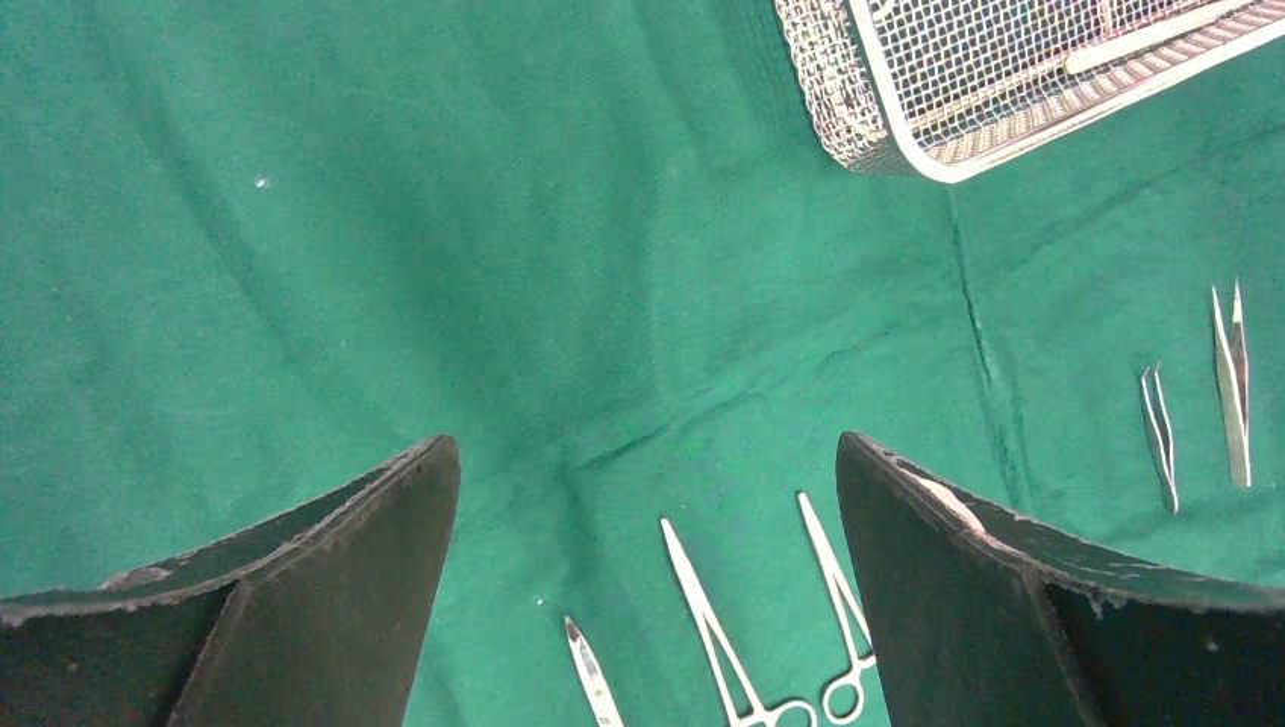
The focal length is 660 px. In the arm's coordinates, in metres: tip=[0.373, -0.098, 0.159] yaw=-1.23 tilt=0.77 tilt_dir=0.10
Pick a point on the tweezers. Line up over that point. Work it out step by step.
Tweezers: pixel (1153, 393)
Spot straight below the gripper: (573, 362)
Gap right in the image ≈ 0.335 m
Gap up in the image ≈ -0.031 m
Image right, in the arm's axes = (cos(yaw), sin(yaw)) = (cos(-1.23), sin(-1.23)) = (0.334, -0.942)
Image up, in the arm's axes = (-sin(yaw), cos(yaw)) = (0.942, 0.334)
Move = gap right × image right + gap up × image up = 0.335 × (0.334, -0.942) + (-0.031) × (0.942, 0.334) = (0.083, -0.326) m
Goal = tip + move = (0.373, -0.098) + (0.083, -0.326) = (0.456, -0.424) m
Distance to move = √(0.083² + (-0.326)²) = 0.336 m
Lined up before moving (within 0.02 m)? 0.336 ≥ 0.02, so no
